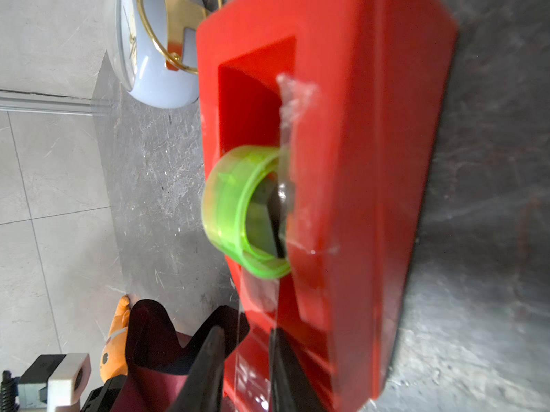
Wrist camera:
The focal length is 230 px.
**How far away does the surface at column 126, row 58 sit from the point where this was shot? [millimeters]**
176 mm

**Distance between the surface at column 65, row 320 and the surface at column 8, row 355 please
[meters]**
0.127 m

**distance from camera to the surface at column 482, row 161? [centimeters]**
8.7 cm

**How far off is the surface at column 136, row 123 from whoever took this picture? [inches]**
12.9 in

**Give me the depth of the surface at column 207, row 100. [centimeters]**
7.6 cm

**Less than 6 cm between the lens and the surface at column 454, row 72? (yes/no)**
no

